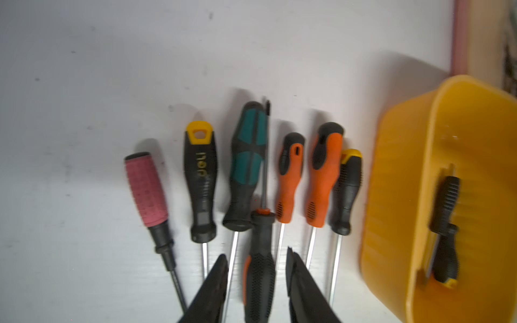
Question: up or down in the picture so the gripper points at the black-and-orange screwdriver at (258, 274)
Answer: down

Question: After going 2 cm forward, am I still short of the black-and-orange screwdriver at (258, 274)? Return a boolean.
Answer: True

